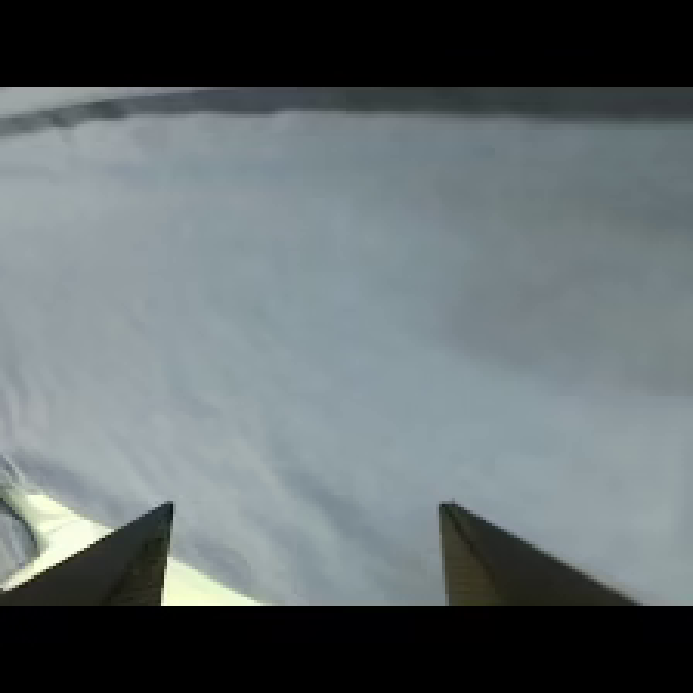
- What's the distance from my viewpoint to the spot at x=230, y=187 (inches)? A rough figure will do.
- 9 inches
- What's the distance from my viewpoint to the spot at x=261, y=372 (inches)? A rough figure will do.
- 10 inches
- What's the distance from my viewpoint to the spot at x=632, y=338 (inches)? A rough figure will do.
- 7 inches
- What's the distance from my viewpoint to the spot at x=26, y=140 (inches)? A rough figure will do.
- 12 inches
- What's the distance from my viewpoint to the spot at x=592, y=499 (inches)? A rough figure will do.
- 8 inches
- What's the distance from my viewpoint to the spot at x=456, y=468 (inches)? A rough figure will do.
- 9 inches
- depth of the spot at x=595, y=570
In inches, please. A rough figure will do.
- 8 inches
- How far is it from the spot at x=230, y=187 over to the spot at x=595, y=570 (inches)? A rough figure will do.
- 6 inches
